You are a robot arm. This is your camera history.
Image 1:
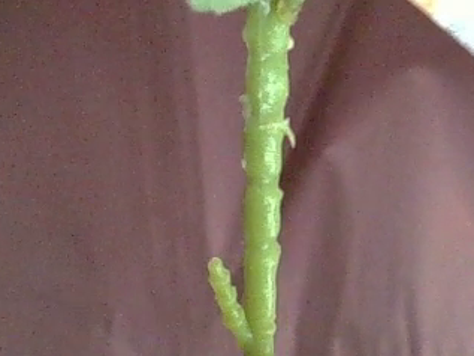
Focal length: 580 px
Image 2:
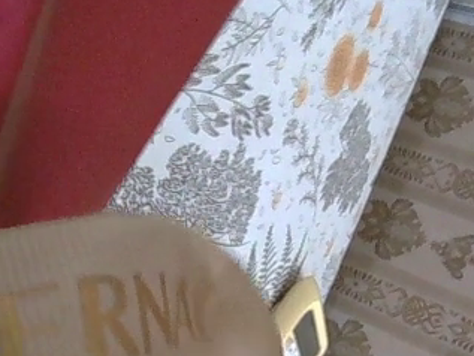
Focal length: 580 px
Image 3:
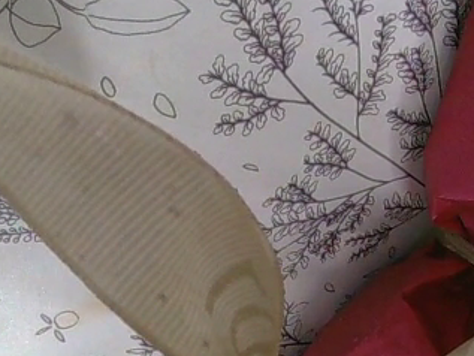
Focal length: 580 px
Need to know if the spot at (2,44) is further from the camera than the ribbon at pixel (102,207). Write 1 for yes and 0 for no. 1
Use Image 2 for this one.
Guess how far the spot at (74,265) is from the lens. 7.4cm.
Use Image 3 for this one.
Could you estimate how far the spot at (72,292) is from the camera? 13.7cm.
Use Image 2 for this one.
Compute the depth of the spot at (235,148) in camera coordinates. 29.0cm.
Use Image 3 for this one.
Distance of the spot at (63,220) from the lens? 8.2cm.
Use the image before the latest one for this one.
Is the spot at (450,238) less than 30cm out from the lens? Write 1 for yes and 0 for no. 0
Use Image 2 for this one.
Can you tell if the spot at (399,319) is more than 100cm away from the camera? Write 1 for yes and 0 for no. 0
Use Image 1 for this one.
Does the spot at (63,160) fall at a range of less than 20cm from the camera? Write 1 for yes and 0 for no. 1
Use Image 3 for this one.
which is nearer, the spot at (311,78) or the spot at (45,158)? The spot at (45,158).
